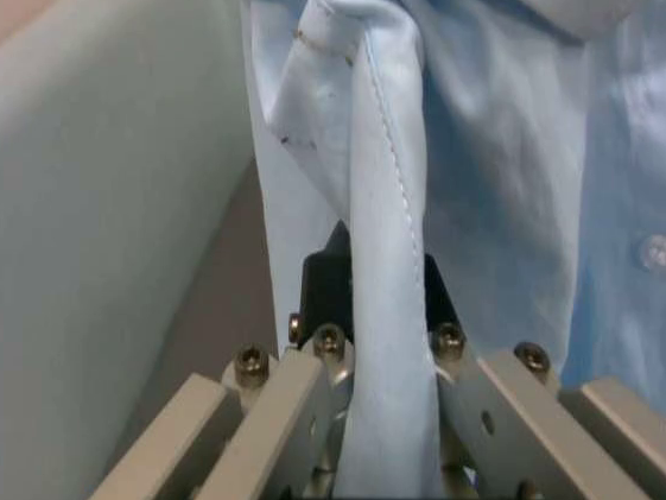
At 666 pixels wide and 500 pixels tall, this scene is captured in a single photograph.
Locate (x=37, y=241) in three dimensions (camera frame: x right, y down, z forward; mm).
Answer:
(-376, -8, 476)

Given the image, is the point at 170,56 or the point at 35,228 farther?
the point at 170,56

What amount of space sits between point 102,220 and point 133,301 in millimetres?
115

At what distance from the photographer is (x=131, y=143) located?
60.6 cm

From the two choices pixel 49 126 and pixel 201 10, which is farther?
pixel 201 10

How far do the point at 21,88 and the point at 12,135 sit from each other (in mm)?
49

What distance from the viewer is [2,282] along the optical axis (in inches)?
17.40

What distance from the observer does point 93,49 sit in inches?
21.23

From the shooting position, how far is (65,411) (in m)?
0.52

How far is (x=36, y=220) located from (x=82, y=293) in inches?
3.97

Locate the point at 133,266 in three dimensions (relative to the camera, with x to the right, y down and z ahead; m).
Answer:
(-0.328, 0.020, 0.622)

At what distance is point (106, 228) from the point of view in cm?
57.1

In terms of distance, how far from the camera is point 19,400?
1.529 feet

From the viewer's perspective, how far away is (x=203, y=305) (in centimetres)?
67.4

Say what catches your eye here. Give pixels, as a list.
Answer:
- blue fabric (388,271)

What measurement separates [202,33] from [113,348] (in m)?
0.47

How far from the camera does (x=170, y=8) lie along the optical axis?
0.67m
